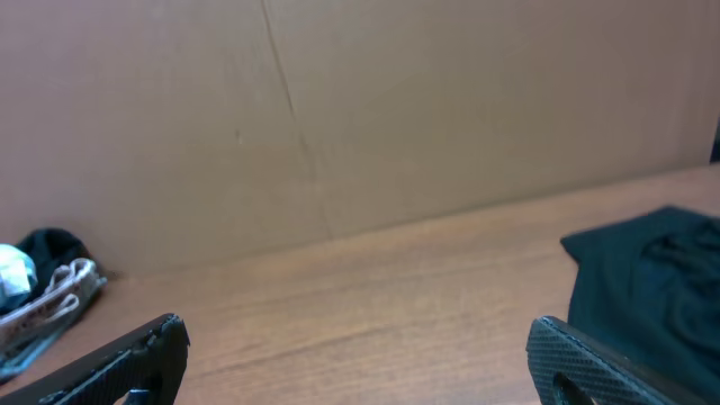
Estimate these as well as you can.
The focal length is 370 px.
Given the gripper's current pointing direction, how far ahead of the fingertips is the black cloth near (646, 293)?
Approx. 224 mm
Is the target, the black cloth near (646, 293), left or right of where the fingers are?
Right
